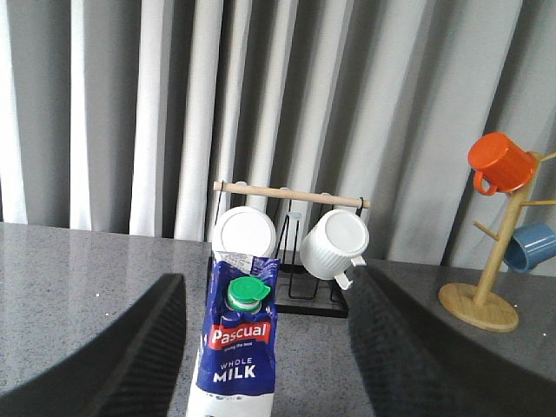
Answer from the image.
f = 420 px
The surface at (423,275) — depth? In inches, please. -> 33.0 in
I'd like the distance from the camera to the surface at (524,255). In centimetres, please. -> 73.1 cm
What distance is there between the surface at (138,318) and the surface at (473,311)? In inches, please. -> 30.0 in
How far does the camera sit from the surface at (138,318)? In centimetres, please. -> 8.8 cm
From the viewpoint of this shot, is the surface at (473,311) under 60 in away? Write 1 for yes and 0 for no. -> 1
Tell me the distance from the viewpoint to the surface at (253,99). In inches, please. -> 30.1 in
